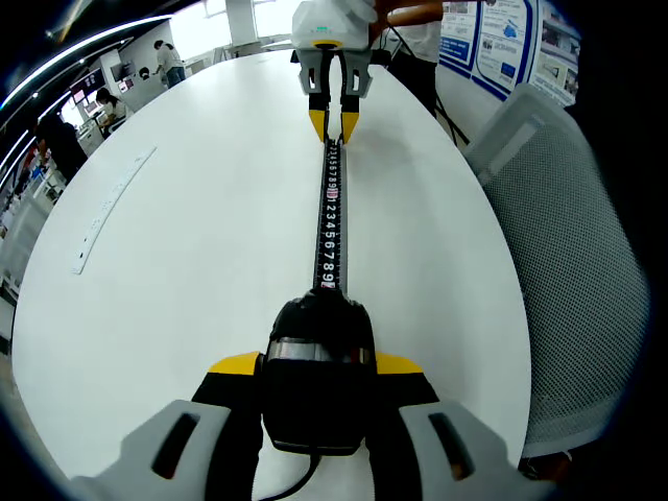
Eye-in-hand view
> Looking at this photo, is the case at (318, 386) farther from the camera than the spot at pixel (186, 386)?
no
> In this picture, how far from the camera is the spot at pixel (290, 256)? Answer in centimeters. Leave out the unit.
18.6
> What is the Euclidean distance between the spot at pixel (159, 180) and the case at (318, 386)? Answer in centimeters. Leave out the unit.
35.5
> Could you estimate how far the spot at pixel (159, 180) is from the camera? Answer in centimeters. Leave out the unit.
25.6
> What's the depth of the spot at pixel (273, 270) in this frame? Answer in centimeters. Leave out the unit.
17.9
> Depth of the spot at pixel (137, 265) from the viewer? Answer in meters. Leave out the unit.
0.180
